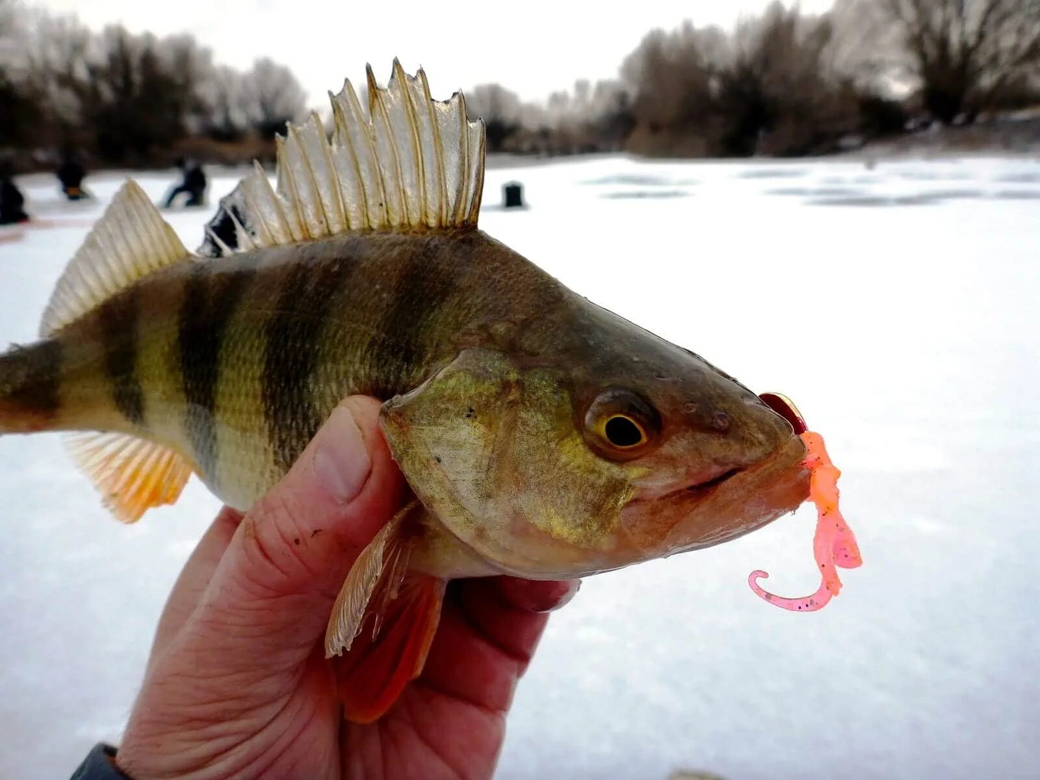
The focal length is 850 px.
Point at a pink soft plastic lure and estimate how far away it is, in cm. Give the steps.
Pixel: (827, 520)
Endpoints: (788, 400), (821, 608)
Span in the image = √((821 - 788)² + (608 - 400)²) = 211 px
Physical span ≈ 4.0 cm
Distance = focal length · physical span / span in the image = 850 · 4.0 / 211 = 16.1 cm
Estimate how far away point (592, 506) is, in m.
0.154
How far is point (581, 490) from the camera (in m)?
0.155
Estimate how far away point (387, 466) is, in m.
0.176
